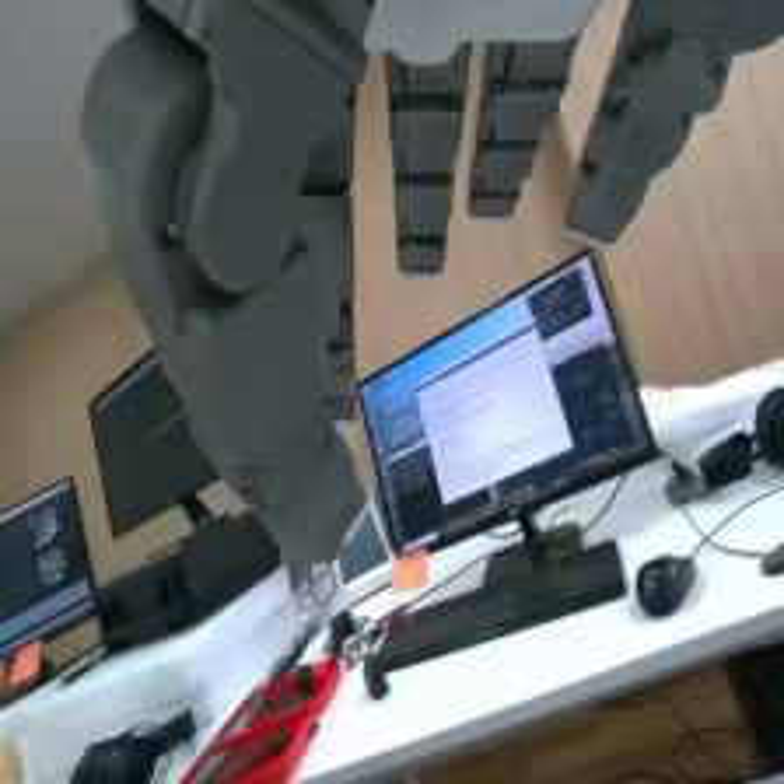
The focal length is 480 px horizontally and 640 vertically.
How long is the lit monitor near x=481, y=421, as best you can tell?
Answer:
52.7 centimetres
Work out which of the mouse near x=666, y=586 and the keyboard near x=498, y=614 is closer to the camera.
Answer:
the mouse
